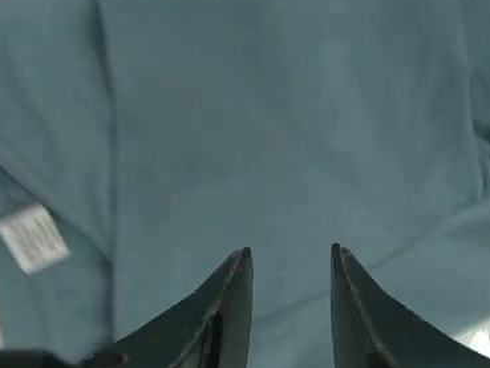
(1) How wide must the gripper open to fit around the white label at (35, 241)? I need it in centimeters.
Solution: Close to 2.2 cm.
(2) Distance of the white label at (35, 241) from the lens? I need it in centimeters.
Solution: Somewhere near 23.7 cm.
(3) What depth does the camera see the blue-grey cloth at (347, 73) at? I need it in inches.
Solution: Its depth is about 11.1 in.
